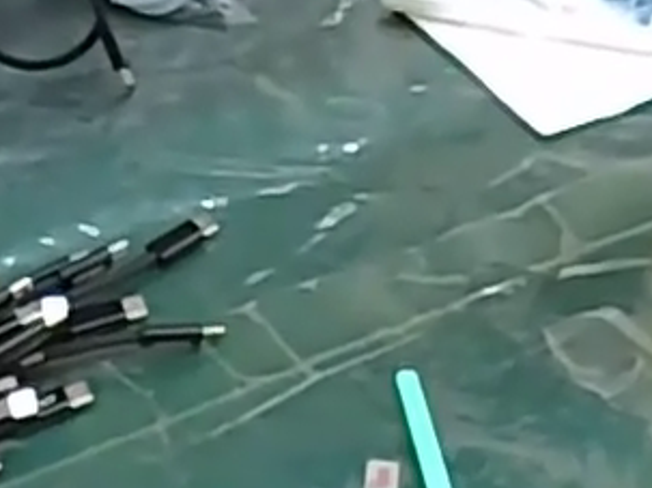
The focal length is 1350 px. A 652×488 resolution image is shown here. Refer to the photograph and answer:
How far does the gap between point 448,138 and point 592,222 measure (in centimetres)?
7.0

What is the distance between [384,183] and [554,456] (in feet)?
0.44

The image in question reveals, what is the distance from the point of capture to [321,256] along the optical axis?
0.46 metres

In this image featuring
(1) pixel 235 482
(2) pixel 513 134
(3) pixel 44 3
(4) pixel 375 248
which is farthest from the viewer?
(3) pixel 44 3

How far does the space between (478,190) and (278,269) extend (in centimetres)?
8.0

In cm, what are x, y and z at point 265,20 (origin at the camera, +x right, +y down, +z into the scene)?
(-2.6, -9.5, 57.8)

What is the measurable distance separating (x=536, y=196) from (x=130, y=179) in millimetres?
146

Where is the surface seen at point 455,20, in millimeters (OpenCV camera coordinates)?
(52, -92, 572)

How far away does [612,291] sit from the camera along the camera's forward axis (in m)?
0.44

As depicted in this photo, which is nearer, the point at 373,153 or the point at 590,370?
the point at 590,370

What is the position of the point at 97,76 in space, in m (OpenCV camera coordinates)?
(-0.093, -0.069, 0.548)

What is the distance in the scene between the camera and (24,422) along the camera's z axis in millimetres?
397

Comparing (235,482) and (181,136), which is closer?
(235,482)

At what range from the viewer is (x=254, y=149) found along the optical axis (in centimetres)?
51.4

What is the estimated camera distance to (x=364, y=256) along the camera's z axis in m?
0.46

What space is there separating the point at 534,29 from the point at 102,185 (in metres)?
0.19

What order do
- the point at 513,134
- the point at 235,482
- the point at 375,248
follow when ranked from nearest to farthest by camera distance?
the point at 235,482
the point at 375,248
the point at 513,134

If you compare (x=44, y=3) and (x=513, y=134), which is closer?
(x=513, y=134)

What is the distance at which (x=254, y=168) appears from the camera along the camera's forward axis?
1.654ft

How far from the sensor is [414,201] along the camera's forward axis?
1.586ft

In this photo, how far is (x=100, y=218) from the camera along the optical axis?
1.574 feet

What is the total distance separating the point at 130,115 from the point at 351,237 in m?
0.12

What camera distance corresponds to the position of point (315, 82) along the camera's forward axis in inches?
21.41
